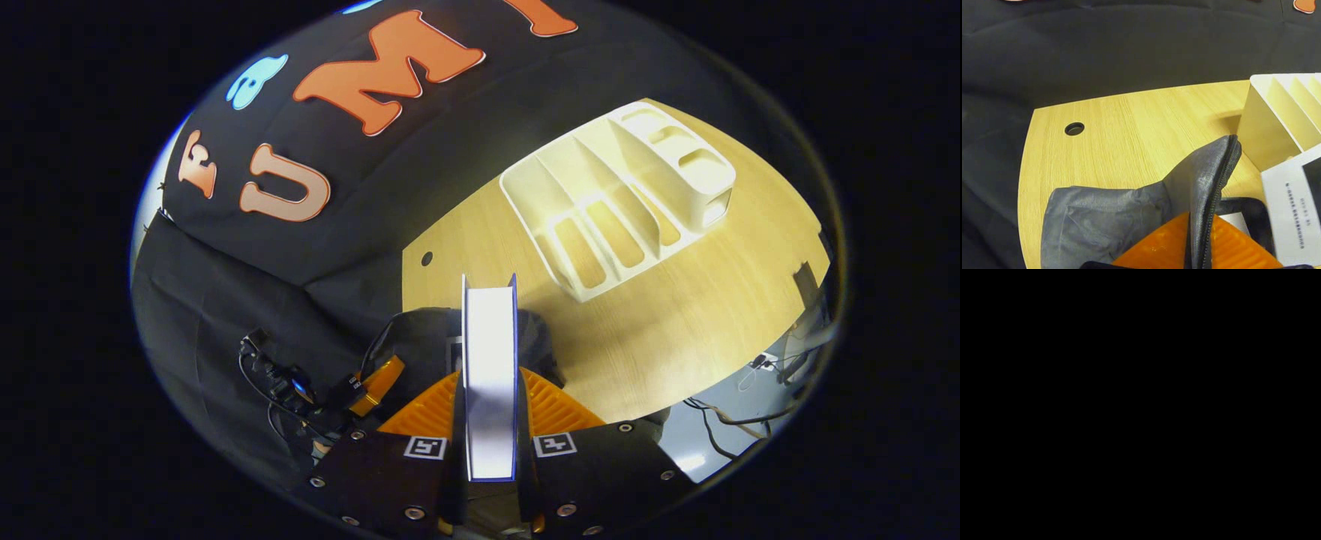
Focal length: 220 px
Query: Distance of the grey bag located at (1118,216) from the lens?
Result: It's roughly 34.0 cm from the lens.
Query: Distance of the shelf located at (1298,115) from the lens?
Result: It's roughly 35.8 cm from the lens.
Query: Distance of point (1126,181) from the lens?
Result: It's roughly 44.5 cm from the lens.
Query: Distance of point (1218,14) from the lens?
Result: It's roughly 50.6 cm from the lens.
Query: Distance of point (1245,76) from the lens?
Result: It's roughly 74.9 cm from the lens.
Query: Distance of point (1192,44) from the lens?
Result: It's roughly 58.3 cm from the lens.
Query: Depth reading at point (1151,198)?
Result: Roughly 36.2 cm.
